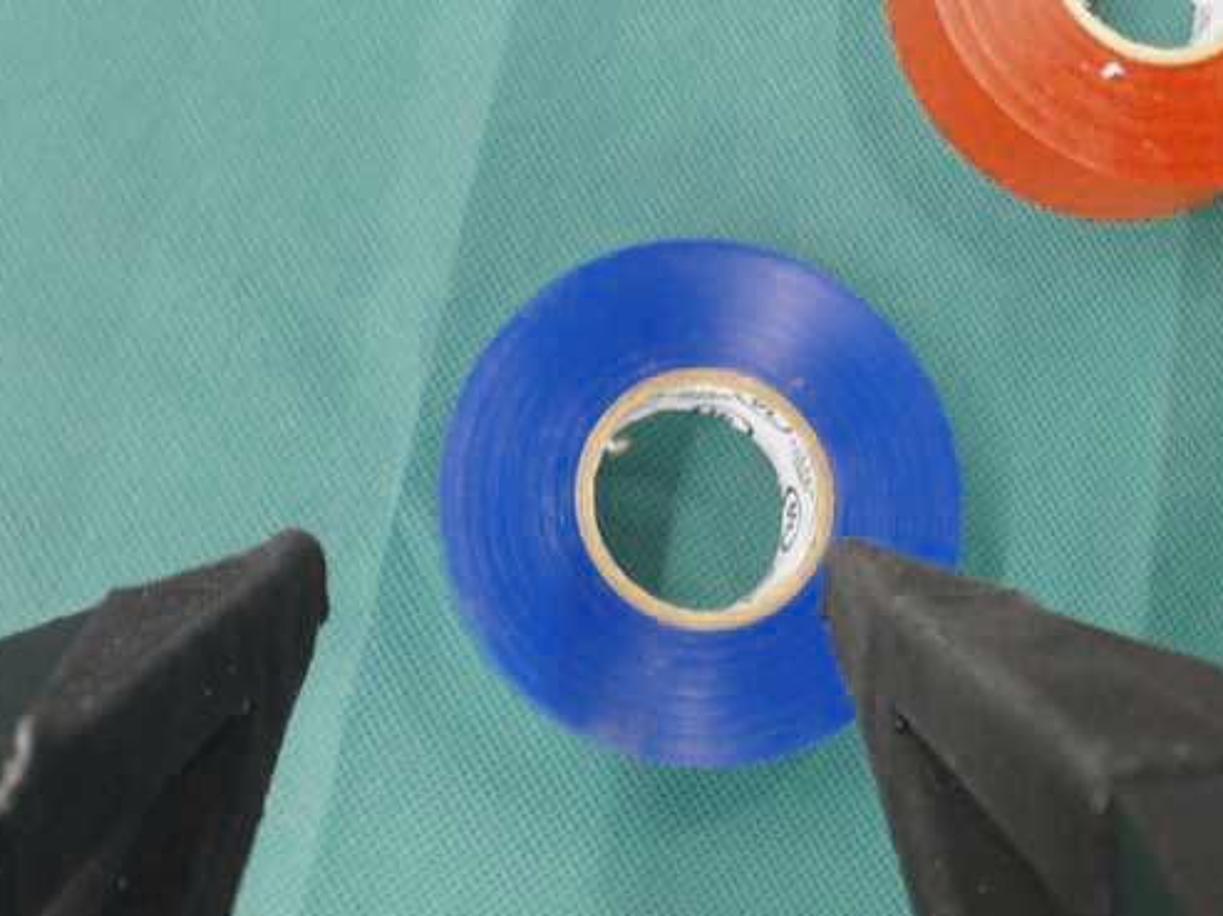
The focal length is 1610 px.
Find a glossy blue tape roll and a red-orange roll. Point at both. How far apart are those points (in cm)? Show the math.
Glossy blue tape roll: pixel (735, 333), depth: about 23.0 cm
Red-orange roll: pixel (1105, 125), depth: about 24.2 cm
Offset in the image plane: about 6.5 cm
Depth offset = 24.2 - 23.0 = 1.2 cm
Total distance = sqrt(offset in the image plane^2 + depth offset^2) = sqrt(6.5^2 + 1.2^2) = 6.6 cm
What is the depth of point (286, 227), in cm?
24.1
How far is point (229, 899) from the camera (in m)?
0.13
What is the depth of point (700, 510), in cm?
24.5
